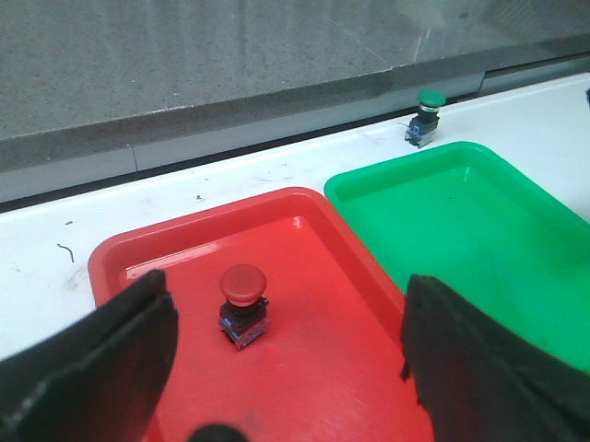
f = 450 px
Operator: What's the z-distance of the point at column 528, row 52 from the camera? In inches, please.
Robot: 30.1 inches or so.
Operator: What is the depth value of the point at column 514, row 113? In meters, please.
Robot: The depth is 0.761 meters.
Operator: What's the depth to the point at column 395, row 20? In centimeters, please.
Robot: Depth: 78.8 centimeters.
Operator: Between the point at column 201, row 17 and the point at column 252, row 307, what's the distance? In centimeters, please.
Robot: They're about 54.1 centimeters apart.
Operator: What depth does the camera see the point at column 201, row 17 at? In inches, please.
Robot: 29.2 inches from the camera.
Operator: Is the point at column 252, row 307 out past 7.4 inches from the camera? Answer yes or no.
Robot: yes
